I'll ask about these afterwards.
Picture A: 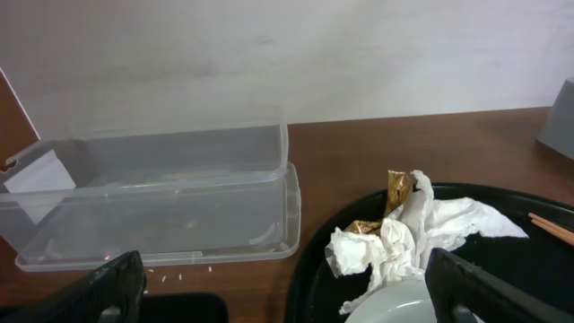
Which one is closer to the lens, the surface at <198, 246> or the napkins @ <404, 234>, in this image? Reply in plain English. The nearer one is the napkins @ <404, 234>.
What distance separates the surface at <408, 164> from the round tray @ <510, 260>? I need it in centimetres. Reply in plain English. The distance is about 19.2 cm.
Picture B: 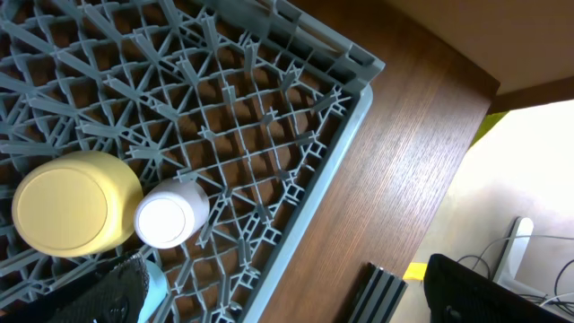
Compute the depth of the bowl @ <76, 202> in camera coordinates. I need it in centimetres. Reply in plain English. The camera is 28.6 cm from the bowl @ <76, 202>.
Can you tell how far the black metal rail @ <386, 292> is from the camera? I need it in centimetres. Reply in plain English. It's roughly 41.9 cm from the lens.
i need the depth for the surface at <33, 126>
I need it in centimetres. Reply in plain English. Somewhere near 35.1 cm.
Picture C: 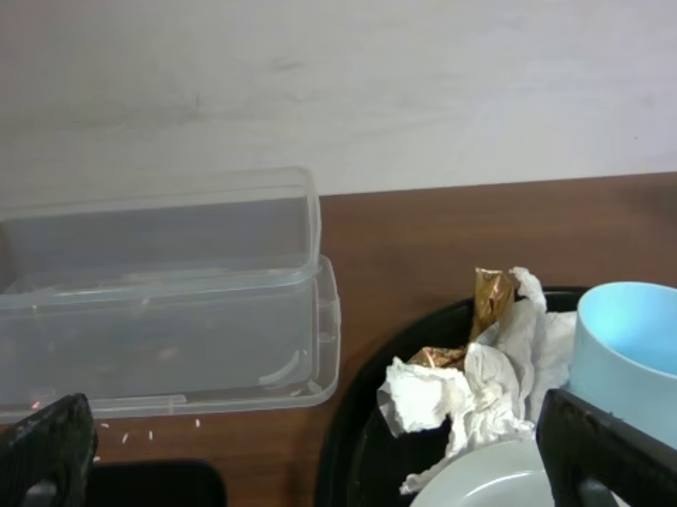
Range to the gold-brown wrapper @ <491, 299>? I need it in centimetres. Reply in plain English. Depth: 31.8 cm.
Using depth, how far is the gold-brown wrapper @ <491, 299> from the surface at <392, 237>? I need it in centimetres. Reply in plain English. About 19.8 cm apart.
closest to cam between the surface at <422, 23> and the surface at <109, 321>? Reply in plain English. The surface at <109, 321>, I think.
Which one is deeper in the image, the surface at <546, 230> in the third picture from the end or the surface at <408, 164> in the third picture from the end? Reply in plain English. I'd go with the surface at <408, 164> in the third picture from the end.
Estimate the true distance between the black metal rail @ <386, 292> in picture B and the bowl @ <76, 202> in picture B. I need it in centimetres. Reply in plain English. About 40.6 cm apart.
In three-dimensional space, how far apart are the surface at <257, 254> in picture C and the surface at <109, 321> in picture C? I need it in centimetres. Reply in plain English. Just about 19.8 cm.
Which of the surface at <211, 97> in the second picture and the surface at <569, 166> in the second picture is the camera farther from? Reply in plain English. It's the surface at <569, 166> in the second picture.
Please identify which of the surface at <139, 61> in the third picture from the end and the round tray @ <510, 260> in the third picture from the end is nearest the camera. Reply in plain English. The round tray @ <510, 260> in the third picture from the end, it seems.
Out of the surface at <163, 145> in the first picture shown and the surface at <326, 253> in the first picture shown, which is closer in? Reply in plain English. The surface at <326, 253> in the first picture shown is nearer the lens.
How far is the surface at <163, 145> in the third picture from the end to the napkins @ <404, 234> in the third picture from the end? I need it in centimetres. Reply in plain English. About 36.0 cm apart.
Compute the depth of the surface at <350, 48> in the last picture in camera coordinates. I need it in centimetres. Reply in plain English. 51.2 cm.
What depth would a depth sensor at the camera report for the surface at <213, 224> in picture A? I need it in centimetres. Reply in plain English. Estimated at 30.8 cm.
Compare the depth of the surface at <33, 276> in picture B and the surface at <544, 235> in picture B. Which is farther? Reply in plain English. My answer is the surface at <544, 235> in picture B.
